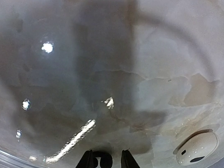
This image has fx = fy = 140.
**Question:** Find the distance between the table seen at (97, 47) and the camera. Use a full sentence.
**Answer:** From the viewpoint of this photo, the table seen at (97, 47) is 2.5 in away.

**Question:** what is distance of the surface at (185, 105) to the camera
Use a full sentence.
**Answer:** The range from the camera to the surface at (185, 105) is 3.8 in.

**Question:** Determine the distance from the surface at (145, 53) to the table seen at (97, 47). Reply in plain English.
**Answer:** Straight-line distance, the surface at (145, 53) to the table seen at (97, 47): 1.0 in.

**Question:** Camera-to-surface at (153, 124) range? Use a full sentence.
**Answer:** The surface at (153, 124) has a depth from the camera of 4.2 in.

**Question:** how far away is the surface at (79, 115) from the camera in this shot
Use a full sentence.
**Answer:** Looking through the camera, the surface at (79, 115) is about 3.6 in away.

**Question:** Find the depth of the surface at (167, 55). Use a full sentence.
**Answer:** As far as I can tell, the surface at (167, 55) is 2.8 in from the camera.

